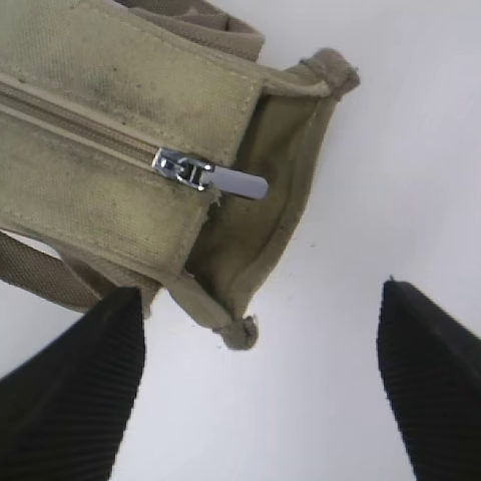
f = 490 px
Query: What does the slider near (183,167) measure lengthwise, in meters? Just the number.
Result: 0.044
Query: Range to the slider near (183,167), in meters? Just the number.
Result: 0.180
